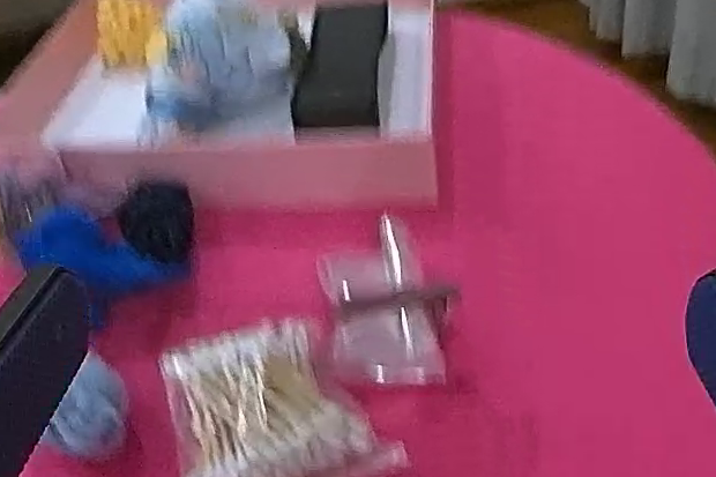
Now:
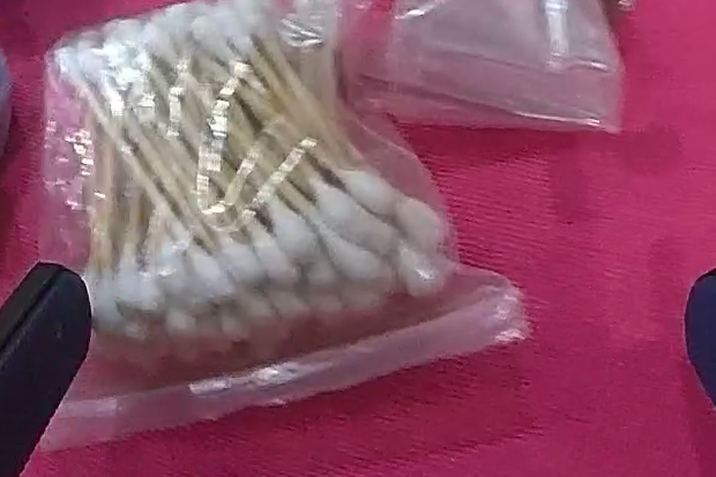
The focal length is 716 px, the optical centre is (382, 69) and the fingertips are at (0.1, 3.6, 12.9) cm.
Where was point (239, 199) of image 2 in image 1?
[276, 421]
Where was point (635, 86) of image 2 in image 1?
[454, 358]
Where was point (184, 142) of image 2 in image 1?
[244, 401]
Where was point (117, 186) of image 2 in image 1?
[212, 425]
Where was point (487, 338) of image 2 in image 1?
[393, 468]
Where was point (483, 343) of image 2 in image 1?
[391, 470]
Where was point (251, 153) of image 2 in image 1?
[277, 402]
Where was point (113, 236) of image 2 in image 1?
[215, 446]
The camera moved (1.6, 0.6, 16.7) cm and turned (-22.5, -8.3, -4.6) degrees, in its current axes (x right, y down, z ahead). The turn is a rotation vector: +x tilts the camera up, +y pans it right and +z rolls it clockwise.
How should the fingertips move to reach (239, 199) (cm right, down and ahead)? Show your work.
Match in image 1: (276, 421)
Lens distortion: too large to triangulate
Depth by eye ≈ 11.7 cm
Right of the camera = (x - centre x) · depth / focal length = (239 - 382) · 11.7 / 716 = -2.3 cm
Down from the camera = (y - centre y) · depth / focal length = (199 - 69) · 11.7 / 716 = 2.1 cm
Offset = (right, down, depth) - fingertips = (-2.3, 2.1, 11.7) - (0.1, 3.6, 12.9) = (-2.4, -1.5, -1.2) cm
Between the fingers? maybe
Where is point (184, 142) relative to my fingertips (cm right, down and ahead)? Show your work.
Match in image 1: (244, 401)
Lens distortion: too large to triangulate
Depth by eye ≈ 12.5 cm
Right of the camera = (x - centre x) · depth / focal length = (184 - 382) · 12.5 / 716 = -3.5 cm
Down from the camera = (y - centre y) · depth / focal length = (142 - 69) · 12.5 / 716 = 1.3 cm
Offset = (right, down, depth) - fingertips = (-3.5, 1.3, 12.5) - (0.1, 3.6, 12.9) = (-3.6, -2.3, -0.4) cm
Between the fingers? no
